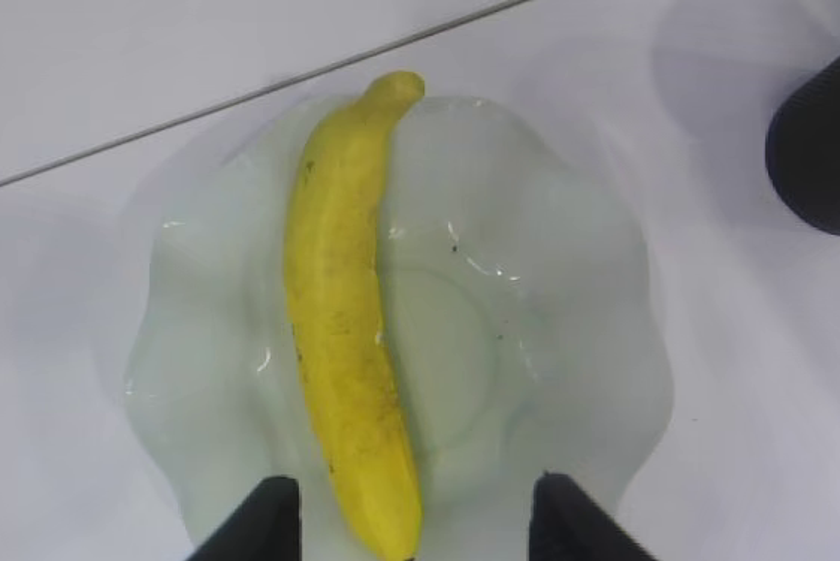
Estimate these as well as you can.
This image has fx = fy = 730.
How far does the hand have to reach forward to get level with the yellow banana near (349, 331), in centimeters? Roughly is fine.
19 cm.
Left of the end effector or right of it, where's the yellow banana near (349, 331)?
Left.
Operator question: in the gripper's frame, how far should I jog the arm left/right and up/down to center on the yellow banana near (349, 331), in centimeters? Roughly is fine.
3 cm to the left and 4 cm down.
